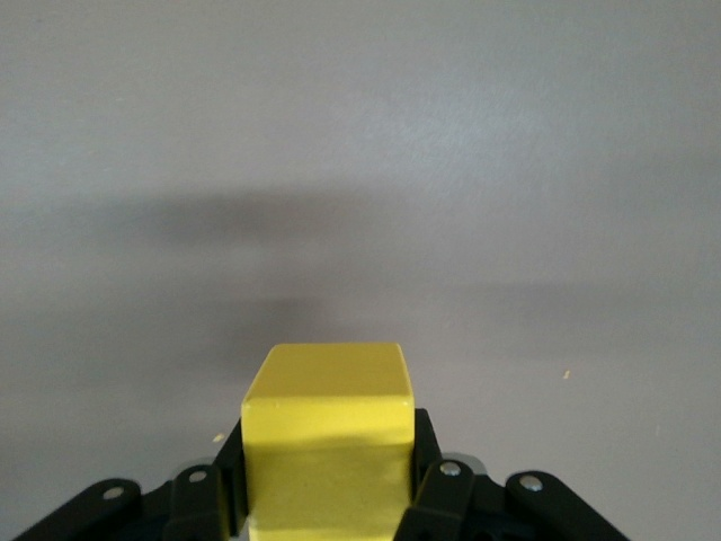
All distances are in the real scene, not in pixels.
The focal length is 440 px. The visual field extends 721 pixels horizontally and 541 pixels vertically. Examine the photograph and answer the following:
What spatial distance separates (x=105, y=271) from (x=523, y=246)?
264 mm

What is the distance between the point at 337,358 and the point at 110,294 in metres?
0.199

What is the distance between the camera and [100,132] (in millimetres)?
257

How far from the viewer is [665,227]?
10.56 inches

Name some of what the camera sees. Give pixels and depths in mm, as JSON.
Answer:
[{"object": "yellow block", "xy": [328, 440], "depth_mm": 121}]

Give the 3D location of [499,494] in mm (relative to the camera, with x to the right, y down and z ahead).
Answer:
(35, 57, 111)

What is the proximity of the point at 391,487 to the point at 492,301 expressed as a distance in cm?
17.7

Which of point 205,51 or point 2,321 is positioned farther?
point 2,321

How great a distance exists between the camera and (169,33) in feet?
0.804

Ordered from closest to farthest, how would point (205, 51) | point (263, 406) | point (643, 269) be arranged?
point (263, 406) → point (205, 51) → point (643, 269)

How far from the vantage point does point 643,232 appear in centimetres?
26.9

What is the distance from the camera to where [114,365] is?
0.946 feet

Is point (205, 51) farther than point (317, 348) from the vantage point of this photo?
Yes

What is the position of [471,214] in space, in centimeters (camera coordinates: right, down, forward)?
(6.6, -3.5, 26.7)

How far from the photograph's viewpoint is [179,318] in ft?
0.923

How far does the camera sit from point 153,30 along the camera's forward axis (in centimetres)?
24.5

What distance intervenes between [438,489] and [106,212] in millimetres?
255

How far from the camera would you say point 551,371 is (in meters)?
0.289
